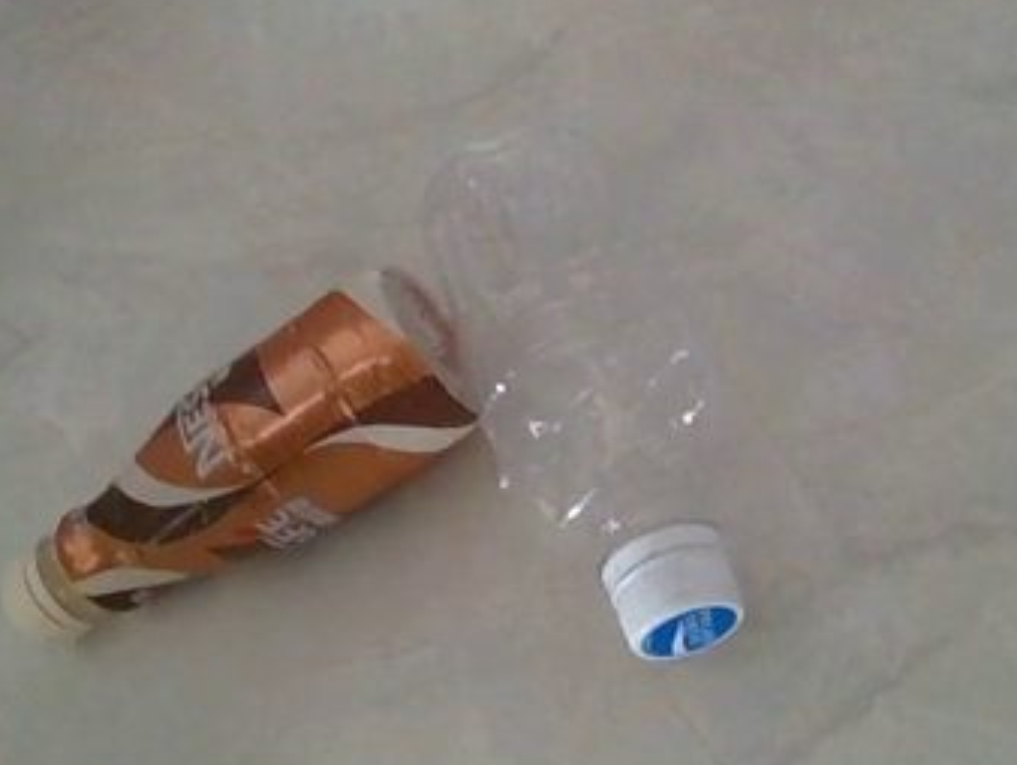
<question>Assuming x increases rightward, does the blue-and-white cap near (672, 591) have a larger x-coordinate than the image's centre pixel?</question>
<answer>yes</answer>
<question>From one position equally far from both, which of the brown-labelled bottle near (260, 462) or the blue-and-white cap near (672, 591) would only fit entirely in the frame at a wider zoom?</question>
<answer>the brown-labelled bottle</answer>
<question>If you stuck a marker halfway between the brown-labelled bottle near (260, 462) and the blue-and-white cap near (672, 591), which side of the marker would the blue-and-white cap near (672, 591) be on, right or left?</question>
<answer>right</answer>
